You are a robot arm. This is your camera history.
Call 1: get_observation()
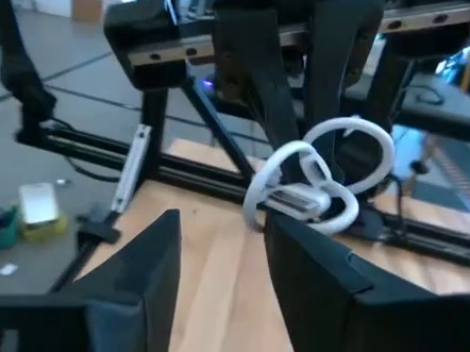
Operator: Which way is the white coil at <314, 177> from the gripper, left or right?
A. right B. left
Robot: A
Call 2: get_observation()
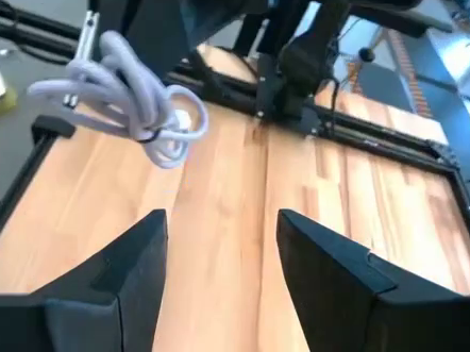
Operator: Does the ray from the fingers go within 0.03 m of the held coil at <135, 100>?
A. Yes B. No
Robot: B
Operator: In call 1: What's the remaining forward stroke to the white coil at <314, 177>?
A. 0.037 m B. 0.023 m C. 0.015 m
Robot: A
